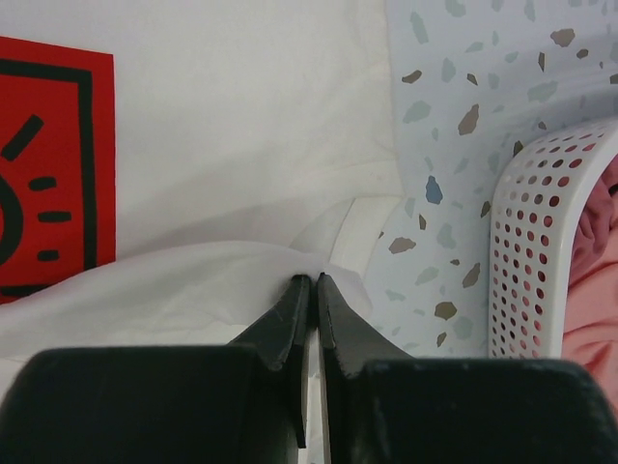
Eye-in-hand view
The distance from the camera to the white shirt at pixel 193,280 is 22.5 cm.
The depth at the point at 570,304 is 24.8 cm.
From the camera's viewpoint, the farther of the point at 92,43 and the point at 435,71 is the point at 435,71.
In this image, the depth of the point at 244,166 is roughly 22.5 cm.
Of the point at 471,220 and the point at 449,41, the camera is farther from the point at 471,220.
Measured point to point, the white shirt at pixel 193,280 and the point at 355,111 are 14.2 cm apart.
distance from the point at 449,41 to the point at 570,304 is roughly 18.9 cm
The vector from the point at 244,166 to the point at 435,71 has a length of 13.7 cm.
